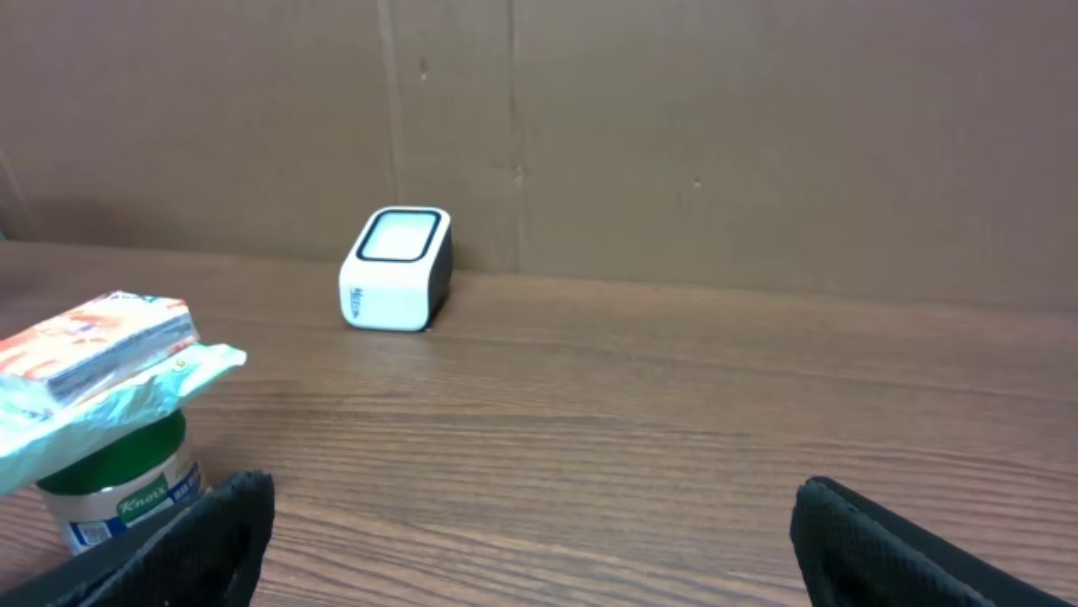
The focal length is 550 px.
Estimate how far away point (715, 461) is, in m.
0.360
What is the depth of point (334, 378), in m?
0.457
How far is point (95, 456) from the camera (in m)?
0.259
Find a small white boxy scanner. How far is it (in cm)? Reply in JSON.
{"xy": [398, 263], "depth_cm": 52.0}
